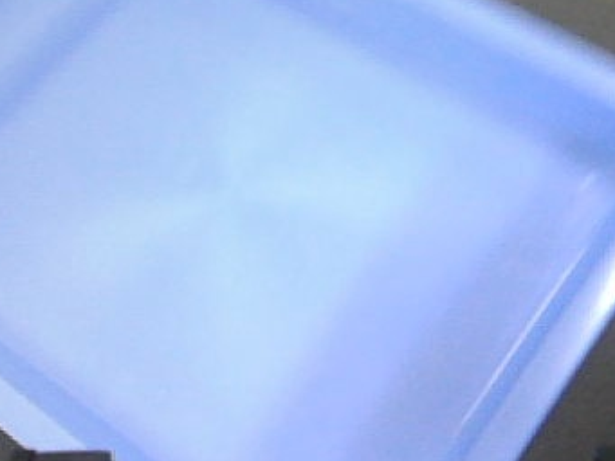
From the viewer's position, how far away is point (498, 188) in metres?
0.399

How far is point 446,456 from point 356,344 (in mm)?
60

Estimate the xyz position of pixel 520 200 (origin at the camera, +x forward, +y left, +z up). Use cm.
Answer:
(39.5, -9.5, 1.3)

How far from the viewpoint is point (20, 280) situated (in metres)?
0.421

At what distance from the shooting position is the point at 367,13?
437 millimetres

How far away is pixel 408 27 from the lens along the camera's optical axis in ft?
1.391

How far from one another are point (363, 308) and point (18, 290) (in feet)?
0.527

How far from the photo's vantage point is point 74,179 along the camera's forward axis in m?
0.441

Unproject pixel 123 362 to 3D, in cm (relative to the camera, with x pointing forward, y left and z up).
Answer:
(39.2, 8.0, -5.8)

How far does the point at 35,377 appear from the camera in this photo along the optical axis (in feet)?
1.281

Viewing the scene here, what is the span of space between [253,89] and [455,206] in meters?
0.122

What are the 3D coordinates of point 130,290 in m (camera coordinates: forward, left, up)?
(0.410, 0.080, -0.028)

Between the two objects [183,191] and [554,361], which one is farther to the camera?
[183,191]

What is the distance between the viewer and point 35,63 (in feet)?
1.508

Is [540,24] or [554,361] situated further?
[540,24]

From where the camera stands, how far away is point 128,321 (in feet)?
1.318

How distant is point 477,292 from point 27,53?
250 mm

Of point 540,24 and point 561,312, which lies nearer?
point 561,312

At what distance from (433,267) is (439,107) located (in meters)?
0.084

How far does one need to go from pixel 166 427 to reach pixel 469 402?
126mm

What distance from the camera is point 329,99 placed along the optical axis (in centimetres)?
44.0
